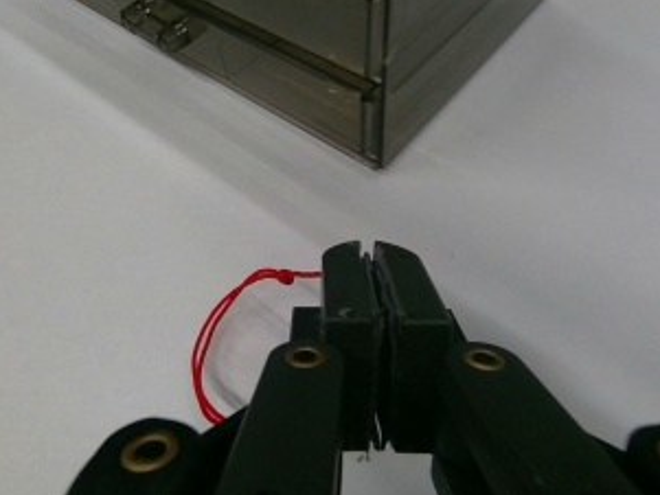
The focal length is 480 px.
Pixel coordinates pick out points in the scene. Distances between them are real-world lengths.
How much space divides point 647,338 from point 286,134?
14.0 centimetres

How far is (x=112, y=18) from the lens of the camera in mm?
234

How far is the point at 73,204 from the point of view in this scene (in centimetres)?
18.0

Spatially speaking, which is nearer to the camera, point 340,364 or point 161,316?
point 340,364

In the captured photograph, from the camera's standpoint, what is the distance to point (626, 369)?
0.135 m

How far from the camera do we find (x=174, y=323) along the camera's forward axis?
0.153 metres

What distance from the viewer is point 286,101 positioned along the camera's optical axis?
18.4 centimetres

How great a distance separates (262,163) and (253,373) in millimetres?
81

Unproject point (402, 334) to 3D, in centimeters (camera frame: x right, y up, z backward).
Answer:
(1.1, -1.3, -7.3)

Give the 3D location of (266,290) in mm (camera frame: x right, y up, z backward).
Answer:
(-21, -14, -156)

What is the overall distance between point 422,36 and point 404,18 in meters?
0.016

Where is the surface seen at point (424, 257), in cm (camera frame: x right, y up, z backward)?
(3.1, -0.3, -15.8)

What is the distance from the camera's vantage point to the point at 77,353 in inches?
5.89

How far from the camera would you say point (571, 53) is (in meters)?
0.204

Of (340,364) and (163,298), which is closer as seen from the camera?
(340,364)

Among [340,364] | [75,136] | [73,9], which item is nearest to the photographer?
[340,364]

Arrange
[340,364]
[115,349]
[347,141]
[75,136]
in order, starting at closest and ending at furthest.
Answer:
[340,364] < [115,349] < [347,141] < [75,136]

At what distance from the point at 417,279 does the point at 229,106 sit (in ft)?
0.474

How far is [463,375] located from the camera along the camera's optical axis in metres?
0.065

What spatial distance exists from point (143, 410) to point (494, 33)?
19.0 cm

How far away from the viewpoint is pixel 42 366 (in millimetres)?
148

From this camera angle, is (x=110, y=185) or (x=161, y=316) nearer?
(x=161, y=316)
